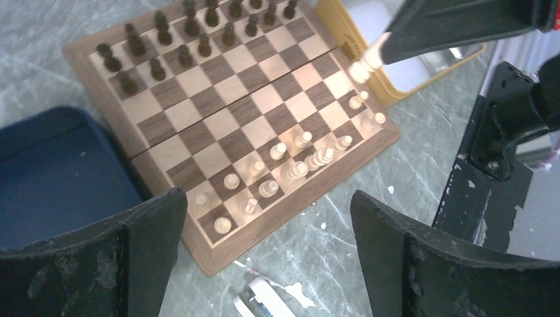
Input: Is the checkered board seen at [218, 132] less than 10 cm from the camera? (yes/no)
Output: No.
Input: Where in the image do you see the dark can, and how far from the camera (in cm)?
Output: No dark can in this image.
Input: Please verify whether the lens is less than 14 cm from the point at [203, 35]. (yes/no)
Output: No.
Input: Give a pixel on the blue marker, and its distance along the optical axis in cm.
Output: No blue marker in this image.
